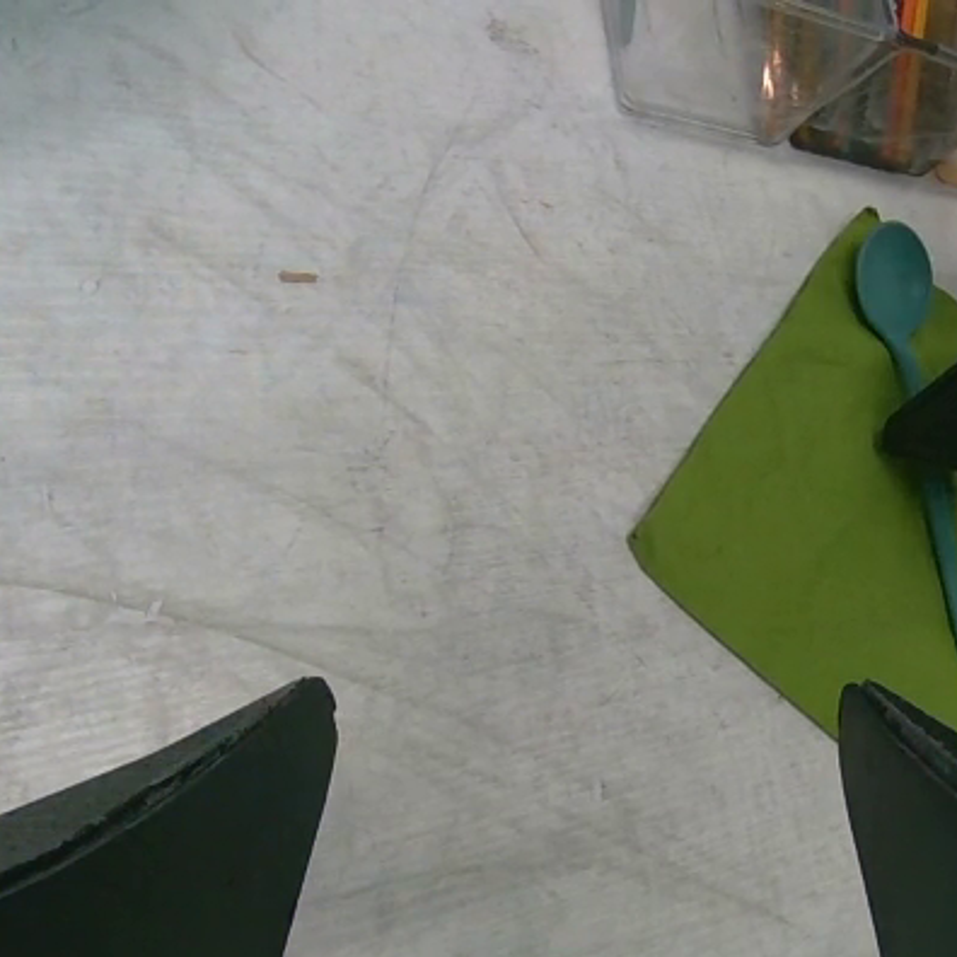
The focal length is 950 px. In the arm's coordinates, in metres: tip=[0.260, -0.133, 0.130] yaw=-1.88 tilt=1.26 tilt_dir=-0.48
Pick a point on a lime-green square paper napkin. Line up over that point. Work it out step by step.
Lime-green square paper napkin: pixel (784, 532)
Where the gripper would land: (398, 784)
Error right in the picture: about 0.124 m
Error up in the picture: about 0.094 m
Picture right, in the arm's axes = (cos(yaw), sin(yaw)) = (cos(-1.88), sin(-1.88)) = (-0.304, -0.953)
Picture up, in the arm's axes = (-sin(yaw), cos(yaw)) = (0.953, -0.304)
Move = error right * picture right + error up * picture up = 0.124 * (-0.304, -0.953) + 0.094 * (0.953, -0.304) = (0.052, -0.147) m
New position = tip + move = (0.260, -0.133) + (0.052, -0.147) = (0.312, -0.280) m
Length of the move = sqrt(0.052^2 + (-0.147)^2) = 0.156 m
Lined up before moving (within 0.02 m)? 0.156 >= 0.02, so no
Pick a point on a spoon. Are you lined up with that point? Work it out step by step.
Spoon: pixel (892, 259)
Where the gripper would land: (398, 784)
Error right in the picture: about 0.173 m
Error up in the picture: about 0.216 m
Picture right, in the arm's axes = (cos(yaw), sin(yaw)) = (cos(-1.88), sin(-1.88)) = (-0.304, -0.953)
Picture up, in the arm's axes = (-sin(yaw), cos(yaw)) = (0.953, -0.304)
Move = error right * picture right + error up * picture up = 0.173 * (-0.304, -0.953) + 0.216 * (0.953, -0.304) = (0.153, -0.231) m
New position = tip + move = (0.260, -0.133) + (0.153, -0.231) = (0.413, -0.364) m
Length of the move = sqrt(0.153^2 + (-0.231)^2) = 0.277 m
Lined up (within 0.02 m)? 0.277 >= 0.02, so no
